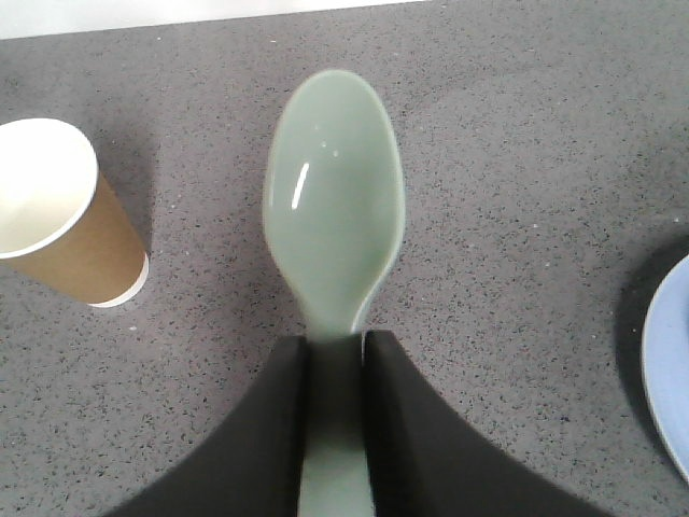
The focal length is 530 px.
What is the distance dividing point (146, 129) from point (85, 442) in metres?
0.26

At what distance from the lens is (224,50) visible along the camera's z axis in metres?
0.52

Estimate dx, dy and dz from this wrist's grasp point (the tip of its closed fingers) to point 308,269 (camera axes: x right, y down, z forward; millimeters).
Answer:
(-6, -21, 15)

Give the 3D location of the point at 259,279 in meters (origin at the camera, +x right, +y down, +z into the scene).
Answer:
(-0.054, 0.035, 0.405)

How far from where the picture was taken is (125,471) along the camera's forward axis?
1.134ft

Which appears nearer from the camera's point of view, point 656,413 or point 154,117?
point 656,413

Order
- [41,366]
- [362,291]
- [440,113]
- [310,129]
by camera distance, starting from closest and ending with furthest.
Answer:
[362,291] → [310,129] → [41,366] → [440,113]

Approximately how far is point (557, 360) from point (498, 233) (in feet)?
0.34

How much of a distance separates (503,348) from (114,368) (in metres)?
0.27

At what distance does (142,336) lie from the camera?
1.269 ft

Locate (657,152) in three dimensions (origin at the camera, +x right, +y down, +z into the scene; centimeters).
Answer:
(27.1, -6.8, 44.9)

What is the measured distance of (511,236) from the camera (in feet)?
1.37

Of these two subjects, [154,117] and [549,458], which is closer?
[549,458]

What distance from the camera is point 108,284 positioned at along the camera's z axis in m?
0.36

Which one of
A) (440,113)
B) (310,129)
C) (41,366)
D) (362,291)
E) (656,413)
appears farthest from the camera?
(440,113)

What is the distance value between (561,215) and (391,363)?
0.37 m

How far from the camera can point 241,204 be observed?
0.44m

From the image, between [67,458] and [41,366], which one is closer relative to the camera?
[67,458]

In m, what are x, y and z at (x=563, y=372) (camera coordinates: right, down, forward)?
(0.159, 0.095, 0.369)

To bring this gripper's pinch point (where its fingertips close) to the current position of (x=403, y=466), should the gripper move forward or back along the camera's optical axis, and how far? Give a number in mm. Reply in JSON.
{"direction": "back", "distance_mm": 49}

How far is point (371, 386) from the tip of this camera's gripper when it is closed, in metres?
0.02

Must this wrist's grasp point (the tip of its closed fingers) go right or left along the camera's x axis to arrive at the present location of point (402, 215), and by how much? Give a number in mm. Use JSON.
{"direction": "right", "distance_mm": 19}

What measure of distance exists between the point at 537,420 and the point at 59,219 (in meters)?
0.34

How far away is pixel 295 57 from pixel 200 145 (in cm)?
13.1

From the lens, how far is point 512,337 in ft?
1.25

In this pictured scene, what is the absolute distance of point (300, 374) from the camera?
9.7cm

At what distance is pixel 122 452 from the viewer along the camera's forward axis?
0.35 metres
